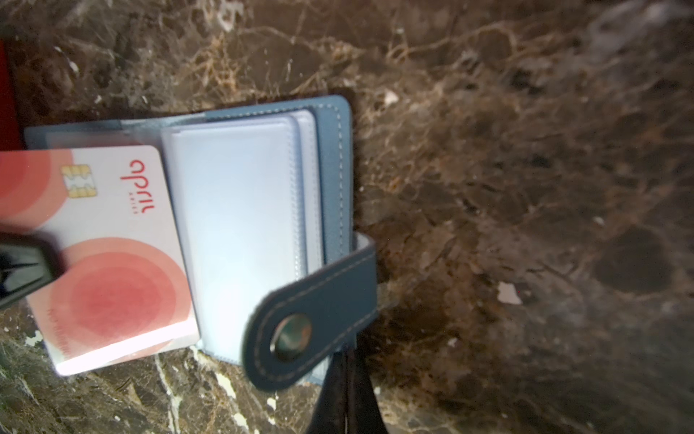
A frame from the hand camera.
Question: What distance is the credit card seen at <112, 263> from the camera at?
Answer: The camera is 9.6 cm from the credit card seen at <112, 263>.

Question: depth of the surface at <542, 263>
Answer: 7.2 cm from the camera.

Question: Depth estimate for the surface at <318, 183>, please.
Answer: The depth is 8.0 cm.

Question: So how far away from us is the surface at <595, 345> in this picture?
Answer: I'd say 7.2 cm.

